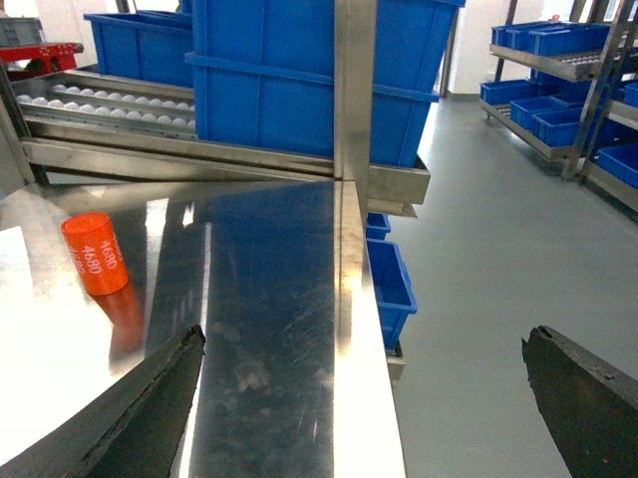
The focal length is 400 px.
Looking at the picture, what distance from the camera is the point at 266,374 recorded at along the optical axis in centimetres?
35.1

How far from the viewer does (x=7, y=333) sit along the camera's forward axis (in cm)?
39.7

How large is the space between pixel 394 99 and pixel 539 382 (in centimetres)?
73.9

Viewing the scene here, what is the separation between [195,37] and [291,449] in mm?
717

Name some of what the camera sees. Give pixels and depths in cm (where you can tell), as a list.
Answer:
- small blue bin [391,285]
- capacitor [95,253]: 42.3 cm

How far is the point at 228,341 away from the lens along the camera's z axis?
38.9 centimetres

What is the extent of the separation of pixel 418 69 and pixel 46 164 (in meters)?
0.72

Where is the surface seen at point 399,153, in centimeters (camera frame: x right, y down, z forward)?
(14.9, -19.2, 81.4)

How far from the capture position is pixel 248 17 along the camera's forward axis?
699 mm

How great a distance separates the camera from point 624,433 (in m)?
0.07

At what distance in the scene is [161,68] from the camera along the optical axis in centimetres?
116.4

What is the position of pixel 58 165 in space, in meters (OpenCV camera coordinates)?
(-0.505, -0.154, 0.744)

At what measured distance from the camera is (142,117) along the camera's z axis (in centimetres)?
95.8

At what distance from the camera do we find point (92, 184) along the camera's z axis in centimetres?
74.3

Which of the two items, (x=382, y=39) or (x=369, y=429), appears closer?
(x=369, y=429)

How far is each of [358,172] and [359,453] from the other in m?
0.54

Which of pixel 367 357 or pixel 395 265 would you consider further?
pixel 395 265

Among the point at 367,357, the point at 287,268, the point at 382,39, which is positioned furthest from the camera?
the point at 382,39
